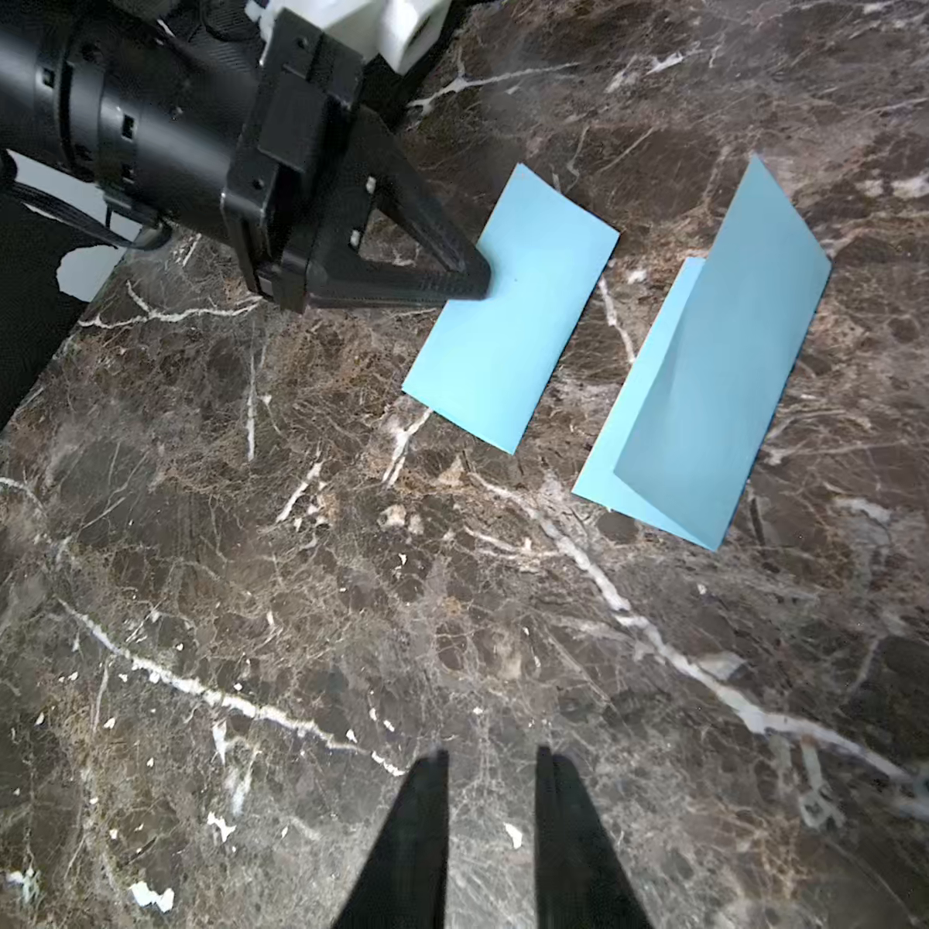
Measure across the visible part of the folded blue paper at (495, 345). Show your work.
Actual span ≈ 11.4 cm
Edge pixels: (455, 423), (570, 201)
Span in the image = √((570 − 455)² + (423 − 201)²) = 250 px
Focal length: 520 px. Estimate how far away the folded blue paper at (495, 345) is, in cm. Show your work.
Distance from the camera = focal length × actual span ÷ span in the image = 520 × 11.4 ÷ 250 = 23.7 cm
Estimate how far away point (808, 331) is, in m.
0.208
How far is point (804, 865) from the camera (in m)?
0.150
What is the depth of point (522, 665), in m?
0.206
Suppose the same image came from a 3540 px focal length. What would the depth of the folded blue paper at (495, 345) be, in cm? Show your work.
Distance from the camera = focal length × actual span ÷ span in the image = 3540 × 11.4 ÷ 250 = 161.4 cm
